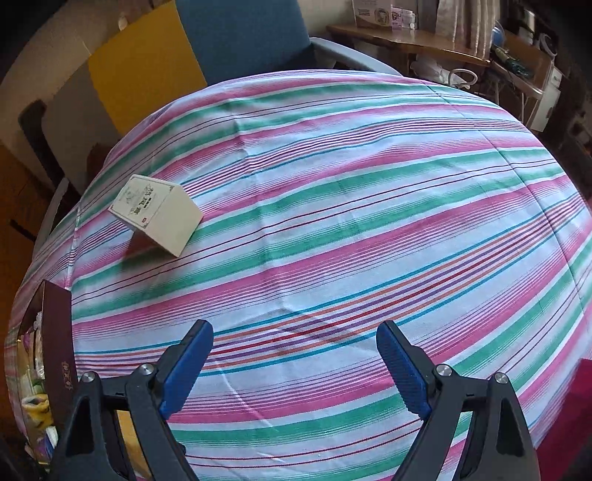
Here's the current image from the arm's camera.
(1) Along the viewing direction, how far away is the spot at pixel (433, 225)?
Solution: It's roughly 16.8 centimeters from the lens.
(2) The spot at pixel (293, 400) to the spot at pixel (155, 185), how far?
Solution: roughly 21.4 centimeters
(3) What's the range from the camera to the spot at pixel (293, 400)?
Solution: Estimated at 13.3 centimeters.
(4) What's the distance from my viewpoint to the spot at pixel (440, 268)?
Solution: Approximately 15.2 centimeters.
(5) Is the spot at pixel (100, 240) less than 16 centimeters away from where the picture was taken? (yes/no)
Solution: No.
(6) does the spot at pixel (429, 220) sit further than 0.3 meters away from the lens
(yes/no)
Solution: No.
